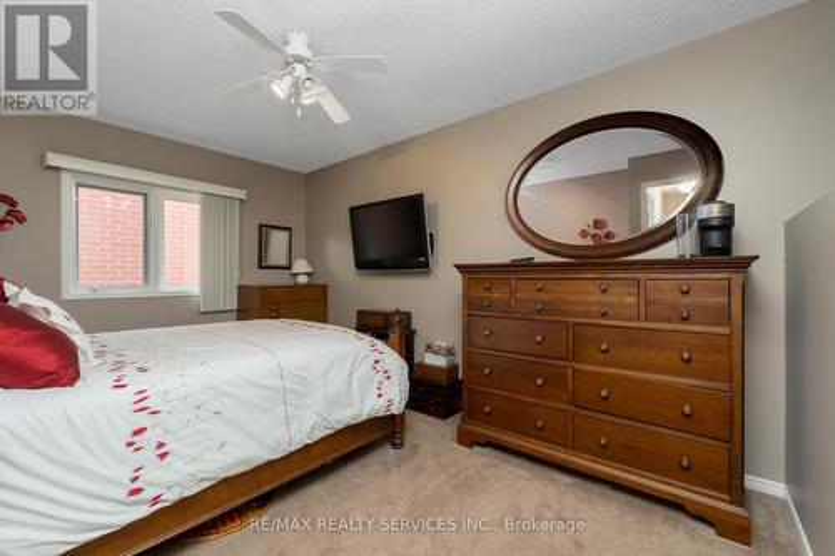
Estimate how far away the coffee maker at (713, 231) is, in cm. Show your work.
Opposite edges: (715, 200), (715, 255)
Physical size ≈ 27.8 cm
Size in pixels = 255 - 200 = 55 px
Focal length ≈ 350 px
Depth = focal length * physical size / size in pixels = 350 * 27.8 / 55 = 176.9 cm
